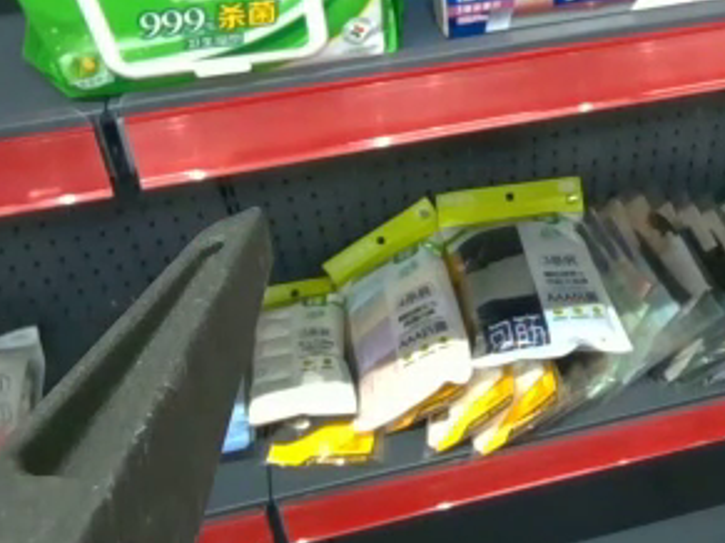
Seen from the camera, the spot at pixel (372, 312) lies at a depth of 814 mm.
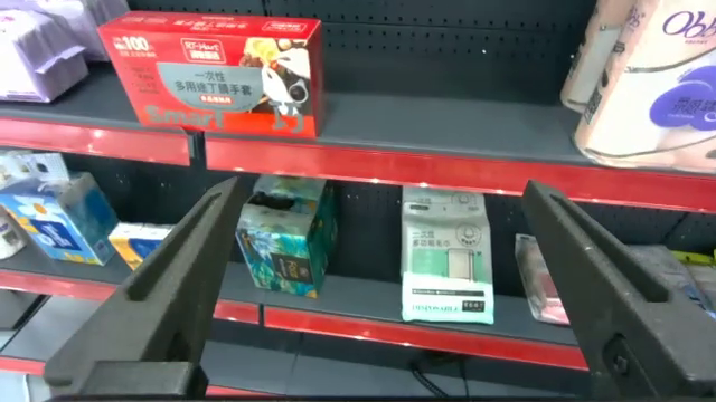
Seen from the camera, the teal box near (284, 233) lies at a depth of 601 mm.
